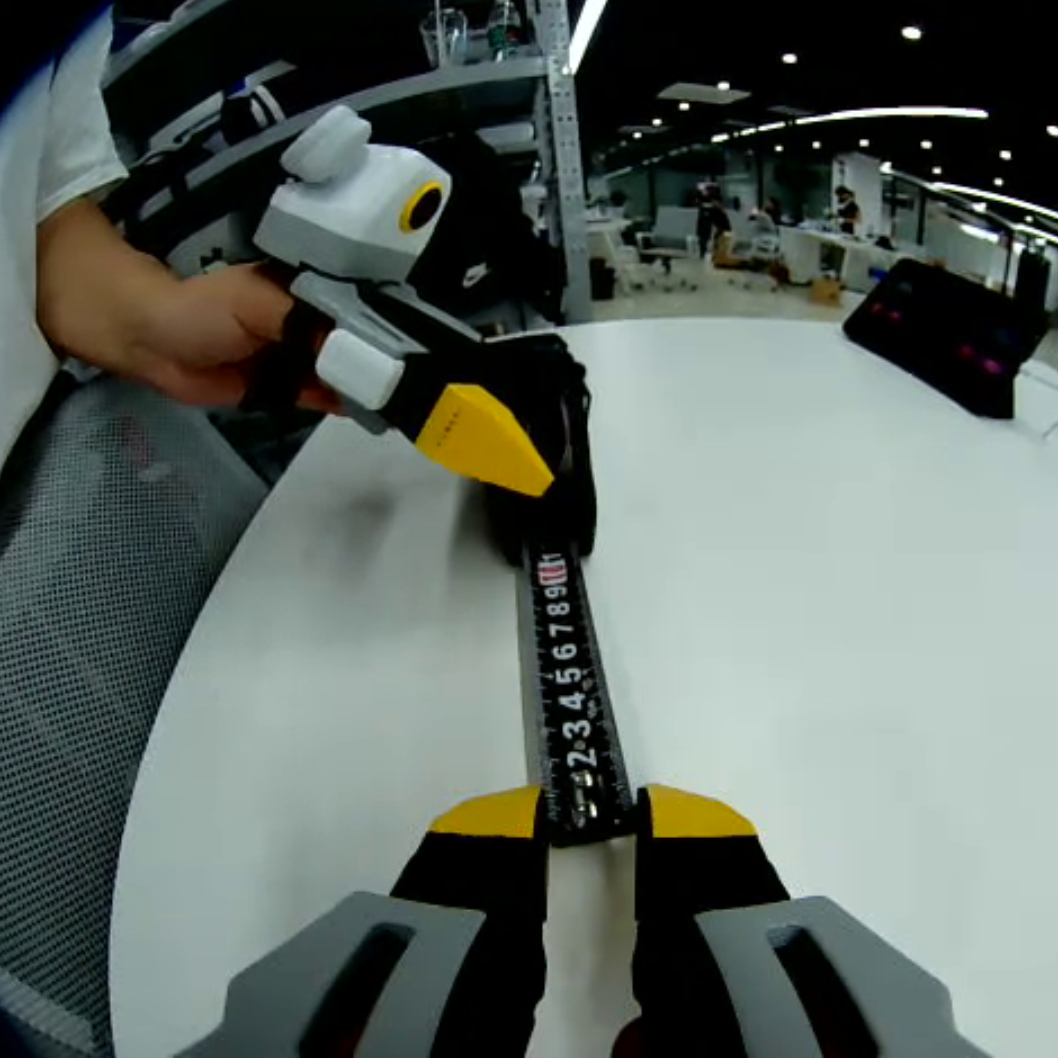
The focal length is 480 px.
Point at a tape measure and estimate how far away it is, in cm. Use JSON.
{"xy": [566, 685], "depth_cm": 14.5}
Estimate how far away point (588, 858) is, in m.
0.116
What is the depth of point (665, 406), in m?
0.339
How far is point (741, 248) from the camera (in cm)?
410.6
